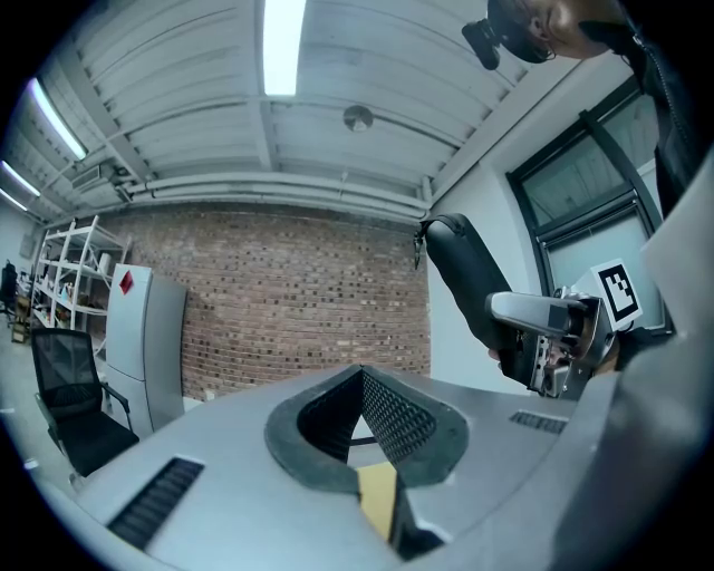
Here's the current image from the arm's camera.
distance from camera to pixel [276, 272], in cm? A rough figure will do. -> 155 cm.
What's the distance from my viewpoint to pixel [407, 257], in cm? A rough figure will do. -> 196 cm.
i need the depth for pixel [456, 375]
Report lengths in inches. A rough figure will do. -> 53 in.
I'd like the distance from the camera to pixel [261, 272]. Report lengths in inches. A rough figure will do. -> 59 in.
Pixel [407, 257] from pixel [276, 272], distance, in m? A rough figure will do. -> 1.46 m.
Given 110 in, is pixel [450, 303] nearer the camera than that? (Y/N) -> Y.
